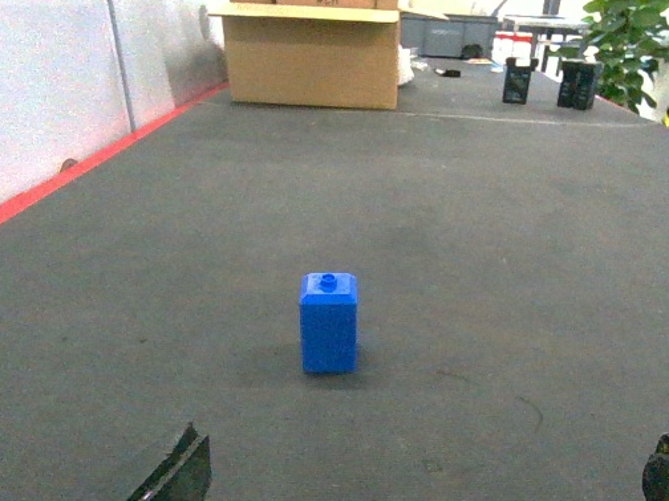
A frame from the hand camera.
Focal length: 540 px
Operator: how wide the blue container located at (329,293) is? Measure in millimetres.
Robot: 43 millimetres.
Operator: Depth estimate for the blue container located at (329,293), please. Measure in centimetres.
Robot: 41.6 centimetres.
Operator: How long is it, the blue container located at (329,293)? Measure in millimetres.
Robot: 82 millimetres.
